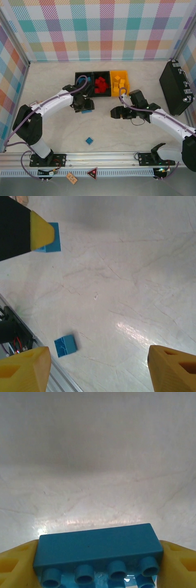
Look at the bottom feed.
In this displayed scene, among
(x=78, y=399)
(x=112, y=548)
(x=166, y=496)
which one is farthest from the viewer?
(x=166, y=496)

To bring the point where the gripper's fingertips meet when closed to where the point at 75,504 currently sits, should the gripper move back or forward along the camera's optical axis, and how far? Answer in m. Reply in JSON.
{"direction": "forward", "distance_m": 0.077}

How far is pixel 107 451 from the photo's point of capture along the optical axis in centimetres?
16.0

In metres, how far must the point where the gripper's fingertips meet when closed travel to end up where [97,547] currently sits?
0.013

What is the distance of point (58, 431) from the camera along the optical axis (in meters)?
0.145

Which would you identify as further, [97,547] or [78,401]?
[78,401]

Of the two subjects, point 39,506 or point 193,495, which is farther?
point 193,495

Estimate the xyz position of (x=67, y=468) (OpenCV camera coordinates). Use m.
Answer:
(-0.029, -0.021, 0.157)

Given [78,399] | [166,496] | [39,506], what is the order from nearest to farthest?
[78,399]
[39,506]
[166,496]

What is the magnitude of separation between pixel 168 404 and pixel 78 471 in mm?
111

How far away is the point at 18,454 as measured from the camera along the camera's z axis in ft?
0.474

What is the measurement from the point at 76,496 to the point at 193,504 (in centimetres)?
14.7

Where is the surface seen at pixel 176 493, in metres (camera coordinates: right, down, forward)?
(0.094, 0.004, 0.191)

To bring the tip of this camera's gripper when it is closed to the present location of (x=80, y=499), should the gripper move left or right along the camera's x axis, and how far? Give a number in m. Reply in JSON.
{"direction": "left", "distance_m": 0.019}

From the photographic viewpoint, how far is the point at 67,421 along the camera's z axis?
14.4 centimetres

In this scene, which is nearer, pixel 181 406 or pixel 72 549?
pixel 72 549

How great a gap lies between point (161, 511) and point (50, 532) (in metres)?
0.132

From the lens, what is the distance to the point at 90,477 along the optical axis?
0.164 metres

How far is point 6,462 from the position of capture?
0.144 m

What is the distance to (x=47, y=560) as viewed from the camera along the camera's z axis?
0.077m

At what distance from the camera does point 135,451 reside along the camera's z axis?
16.5 cm

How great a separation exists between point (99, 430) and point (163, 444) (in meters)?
0.071

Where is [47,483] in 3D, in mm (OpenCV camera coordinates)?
(-49, -7, 157)

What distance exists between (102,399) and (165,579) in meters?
0.146

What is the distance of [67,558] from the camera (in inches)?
3.02

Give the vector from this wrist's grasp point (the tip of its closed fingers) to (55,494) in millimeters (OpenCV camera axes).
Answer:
(-43, -32, 69)

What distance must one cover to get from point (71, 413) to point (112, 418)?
39 millimetres
